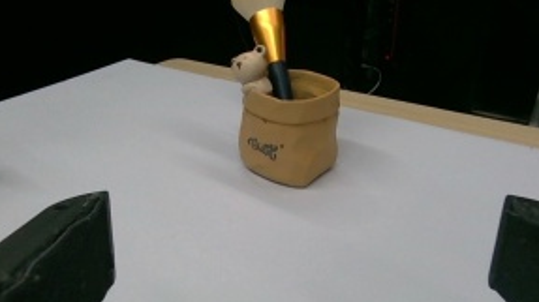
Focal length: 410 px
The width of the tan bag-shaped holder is 8 cm.
